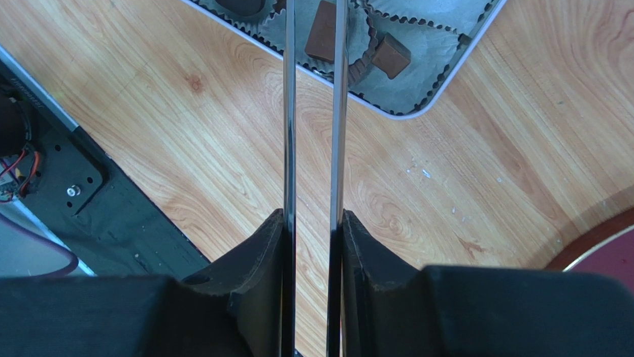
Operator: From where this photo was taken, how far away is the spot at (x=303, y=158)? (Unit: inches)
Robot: 10.6 in
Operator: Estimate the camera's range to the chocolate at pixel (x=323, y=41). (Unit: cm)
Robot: 21.3 cm
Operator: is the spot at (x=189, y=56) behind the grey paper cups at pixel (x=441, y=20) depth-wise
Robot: Yes
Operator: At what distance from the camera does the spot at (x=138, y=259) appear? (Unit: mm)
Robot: 329 mm
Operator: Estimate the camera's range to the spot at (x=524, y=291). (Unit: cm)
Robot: 3.3 cm
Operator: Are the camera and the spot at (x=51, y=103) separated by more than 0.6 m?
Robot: No
